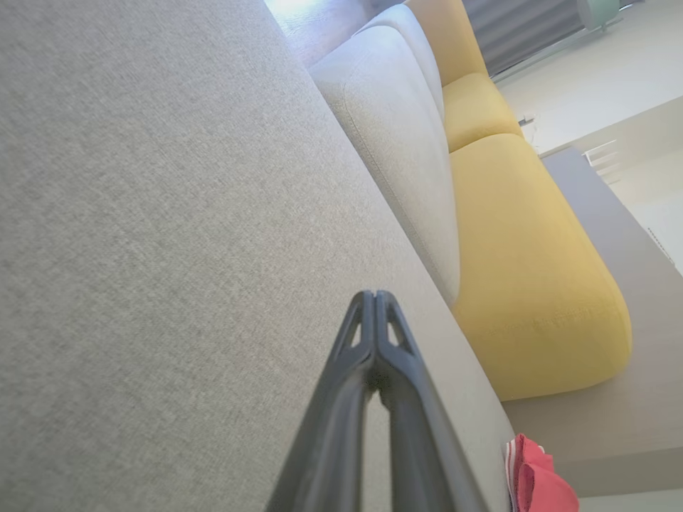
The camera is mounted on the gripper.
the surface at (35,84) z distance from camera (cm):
14.5
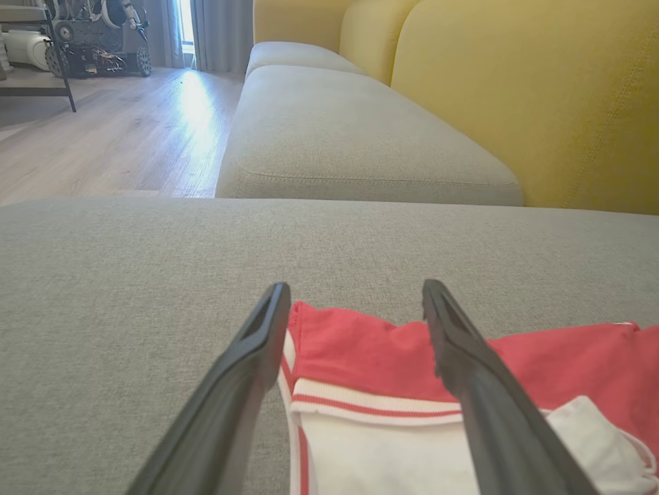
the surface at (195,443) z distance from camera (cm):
5.8
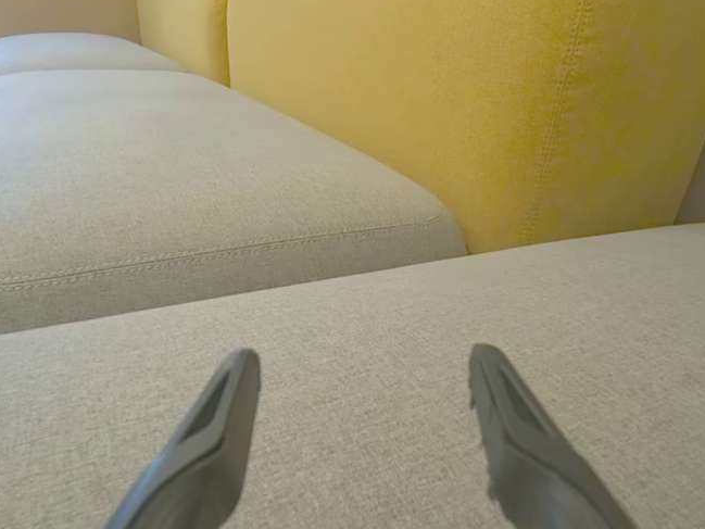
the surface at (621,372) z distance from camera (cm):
24.8
